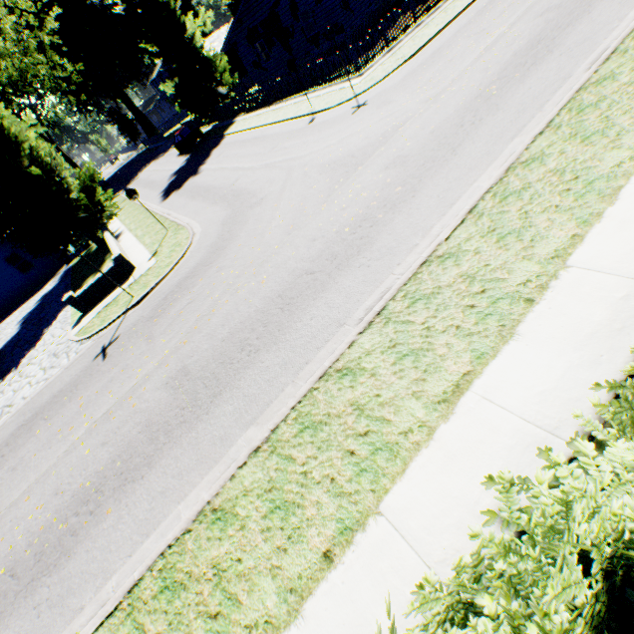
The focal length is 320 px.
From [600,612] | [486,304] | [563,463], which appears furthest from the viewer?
[486,304]

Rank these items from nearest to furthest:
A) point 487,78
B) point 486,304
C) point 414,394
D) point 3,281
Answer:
point 414,394 → point 486,304 → point 487,78 → point 3,281

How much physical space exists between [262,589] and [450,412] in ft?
9.71

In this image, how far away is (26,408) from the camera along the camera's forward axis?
1032cm

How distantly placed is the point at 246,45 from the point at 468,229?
31.9 metres

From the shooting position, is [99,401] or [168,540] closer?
[168,540]

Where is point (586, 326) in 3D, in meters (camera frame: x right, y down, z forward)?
(3.16, 0.11, 3.72)

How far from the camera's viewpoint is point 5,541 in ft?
21.5

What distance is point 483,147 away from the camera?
23.8 ft

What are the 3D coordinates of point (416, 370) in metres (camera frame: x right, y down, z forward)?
(1.38, 0.74, 4.42)

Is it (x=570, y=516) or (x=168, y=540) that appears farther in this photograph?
(x=168, y=540)

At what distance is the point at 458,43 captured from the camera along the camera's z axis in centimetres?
1272

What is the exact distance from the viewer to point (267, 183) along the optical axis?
1300cm

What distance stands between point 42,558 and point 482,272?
9074 mm

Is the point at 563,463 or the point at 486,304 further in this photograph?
the point at 486,304

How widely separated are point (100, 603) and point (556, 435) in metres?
6.46

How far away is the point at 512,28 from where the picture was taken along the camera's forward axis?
10897mm

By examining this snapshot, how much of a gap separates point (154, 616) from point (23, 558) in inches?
159

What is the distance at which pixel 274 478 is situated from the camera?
4413 millimetres

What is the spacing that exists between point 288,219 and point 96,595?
9.07 m

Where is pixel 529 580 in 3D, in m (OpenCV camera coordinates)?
(1.50, 1.86, 2.25)

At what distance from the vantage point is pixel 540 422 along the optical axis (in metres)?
3.35

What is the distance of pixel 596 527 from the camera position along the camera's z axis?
181cm
